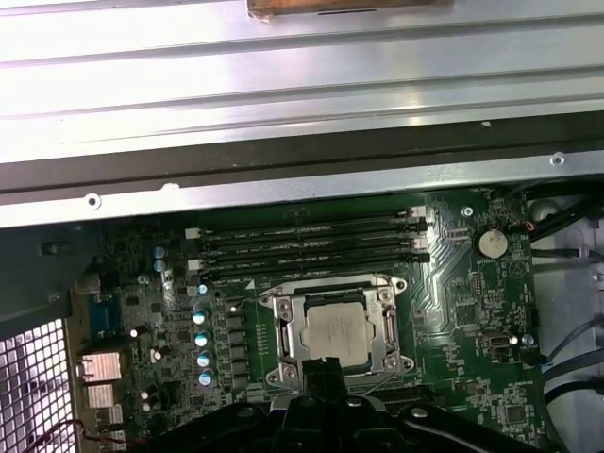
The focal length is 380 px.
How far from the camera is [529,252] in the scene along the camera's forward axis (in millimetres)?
262

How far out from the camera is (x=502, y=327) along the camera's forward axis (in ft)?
0.860

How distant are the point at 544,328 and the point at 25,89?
425 mm

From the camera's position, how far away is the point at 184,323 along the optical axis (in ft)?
0.841

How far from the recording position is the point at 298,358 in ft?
0.821

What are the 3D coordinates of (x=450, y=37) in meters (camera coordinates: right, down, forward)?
(0.115, -0.148, 0.284)

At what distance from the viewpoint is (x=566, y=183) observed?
27.7 centimetres

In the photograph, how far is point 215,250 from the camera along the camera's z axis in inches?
9.98

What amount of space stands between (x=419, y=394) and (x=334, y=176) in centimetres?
20.8

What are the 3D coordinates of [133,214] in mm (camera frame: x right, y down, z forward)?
(-48, -5, 108)

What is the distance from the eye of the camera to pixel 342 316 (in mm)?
251

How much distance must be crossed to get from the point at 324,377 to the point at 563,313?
9.18 inches

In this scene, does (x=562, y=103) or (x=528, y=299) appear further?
(x=562, y=103)

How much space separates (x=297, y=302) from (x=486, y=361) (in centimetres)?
14.1

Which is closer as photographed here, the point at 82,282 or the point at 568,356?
the point at 82,282

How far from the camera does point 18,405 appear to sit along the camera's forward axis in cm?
17.8

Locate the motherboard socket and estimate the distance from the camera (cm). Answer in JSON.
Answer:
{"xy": [333, 330], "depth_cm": 25.1}
